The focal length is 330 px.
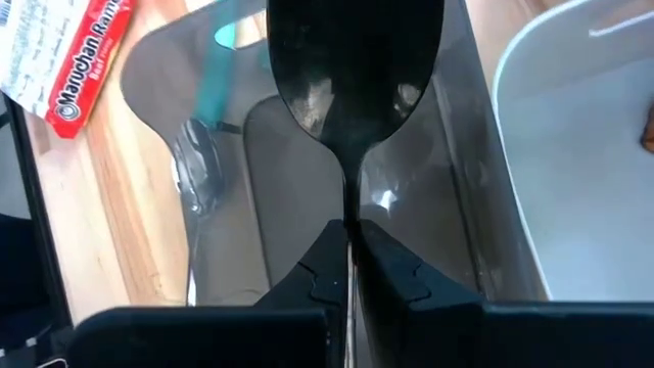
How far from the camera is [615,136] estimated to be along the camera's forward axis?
0.150 meters

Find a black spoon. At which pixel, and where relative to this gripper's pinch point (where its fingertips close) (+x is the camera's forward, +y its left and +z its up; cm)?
(352, 71), offset (-1.5, 0.3, 5.0)

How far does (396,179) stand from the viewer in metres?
0.184

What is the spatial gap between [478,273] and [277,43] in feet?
0.483

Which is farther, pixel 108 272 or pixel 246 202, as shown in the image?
pixel 108 272

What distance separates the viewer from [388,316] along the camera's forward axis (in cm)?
6.9

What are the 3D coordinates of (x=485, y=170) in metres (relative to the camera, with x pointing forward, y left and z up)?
(0.169, -0.082, 0.006)

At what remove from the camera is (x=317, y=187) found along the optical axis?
0.199 m

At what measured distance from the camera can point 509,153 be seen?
0.540 ft

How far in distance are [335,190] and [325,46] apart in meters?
0.111

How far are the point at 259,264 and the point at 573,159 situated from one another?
0.179 metres

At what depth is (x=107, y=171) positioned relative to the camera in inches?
10.06

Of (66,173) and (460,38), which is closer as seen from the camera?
(460,38)

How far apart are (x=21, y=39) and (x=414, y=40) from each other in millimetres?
295

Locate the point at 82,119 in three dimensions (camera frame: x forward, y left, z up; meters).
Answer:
(0.253, 0.187, 0.048)

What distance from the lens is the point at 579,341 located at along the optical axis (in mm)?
37

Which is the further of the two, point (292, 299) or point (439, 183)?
point (439, 183)

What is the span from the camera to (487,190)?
16.9 centimetres
